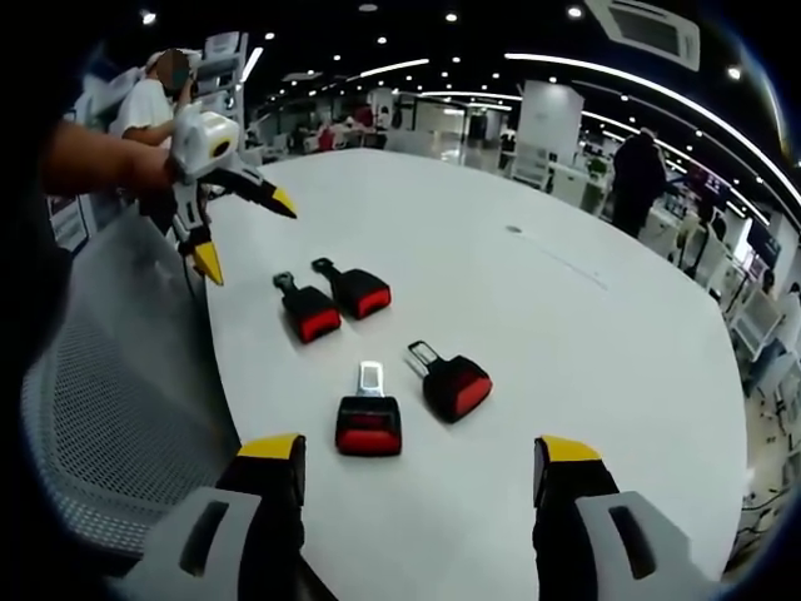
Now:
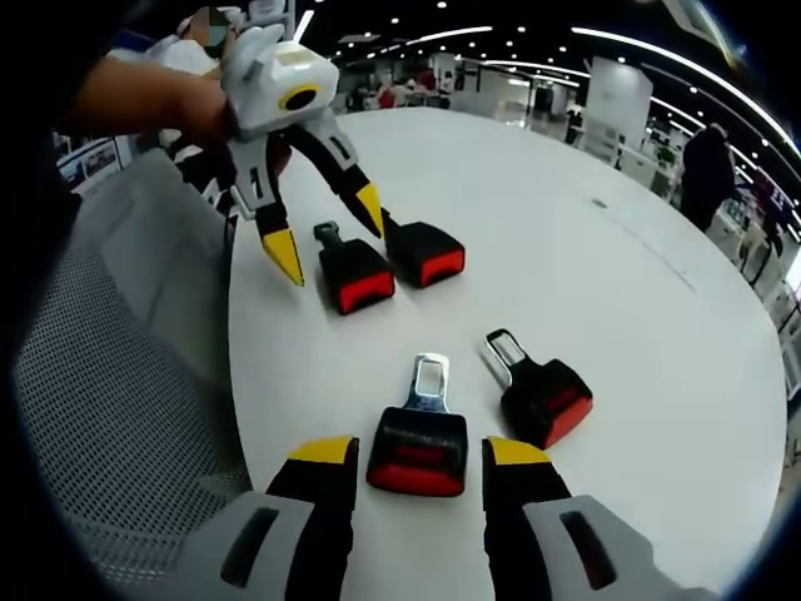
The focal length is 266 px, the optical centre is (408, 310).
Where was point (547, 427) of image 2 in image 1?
[454, 402]
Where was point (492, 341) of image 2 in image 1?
[412, 349]
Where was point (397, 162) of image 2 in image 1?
[336, 212]
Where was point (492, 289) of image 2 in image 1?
[413, 314]
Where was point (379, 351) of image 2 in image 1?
[334, 365]
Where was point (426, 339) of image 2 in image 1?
[366, 354]
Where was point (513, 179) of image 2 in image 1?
[436, 219]
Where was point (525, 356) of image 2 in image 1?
[437, 356]
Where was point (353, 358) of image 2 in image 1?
[316, 371]
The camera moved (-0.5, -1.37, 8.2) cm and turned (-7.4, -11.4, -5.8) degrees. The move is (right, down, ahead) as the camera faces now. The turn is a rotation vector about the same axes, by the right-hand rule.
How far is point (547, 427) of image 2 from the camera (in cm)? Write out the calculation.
Same point in image 1: (454, 402)
Lens distortion: too large to triangulate
Estimated depth ~ 12.4 cm
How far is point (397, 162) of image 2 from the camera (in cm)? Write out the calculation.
Same point in image 1: (336, 212)
Lens distortion: too large to triangulate
Estimated depth ~ 48.0 cm
